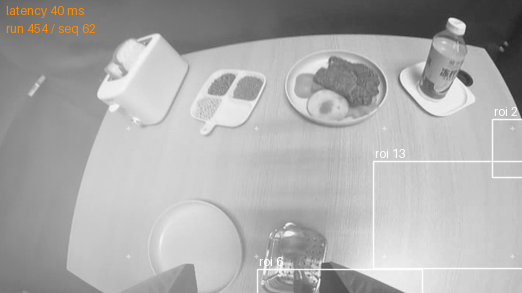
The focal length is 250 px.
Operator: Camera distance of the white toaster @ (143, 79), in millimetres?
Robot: 513
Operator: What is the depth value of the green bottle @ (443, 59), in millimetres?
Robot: 287
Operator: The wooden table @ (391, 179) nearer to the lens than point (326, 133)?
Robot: Yes.
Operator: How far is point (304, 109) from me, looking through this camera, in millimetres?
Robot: 467
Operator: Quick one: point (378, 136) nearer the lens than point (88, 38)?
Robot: Yes.
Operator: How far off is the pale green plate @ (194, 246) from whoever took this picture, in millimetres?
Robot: 408
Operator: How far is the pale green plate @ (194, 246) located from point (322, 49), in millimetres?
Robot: 570
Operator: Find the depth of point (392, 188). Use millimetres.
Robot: 357
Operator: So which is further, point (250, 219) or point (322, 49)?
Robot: point (322, 49)
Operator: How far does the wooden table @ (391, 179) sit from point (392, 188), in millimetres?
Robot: 19
